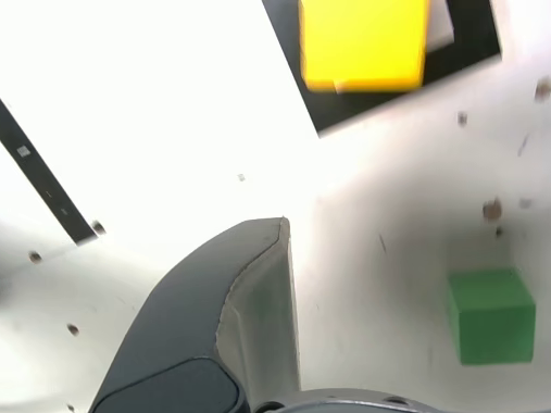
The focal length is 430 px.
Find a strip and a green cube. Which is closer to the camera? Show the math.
Strip: at (16, 136), depth ≈ 26.8 cm
Green cube: at (490, 314), depth ≈ 23.0 cm
Compare the depths: 23.0 < 26.8
Closer: green cube
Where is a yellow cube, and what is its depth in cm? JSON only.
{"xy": [365, 42], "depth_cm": 13.9}
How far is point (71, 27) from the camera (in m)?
0.23
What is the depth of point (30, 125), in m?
0.26
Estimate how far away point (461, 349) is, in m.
0.24
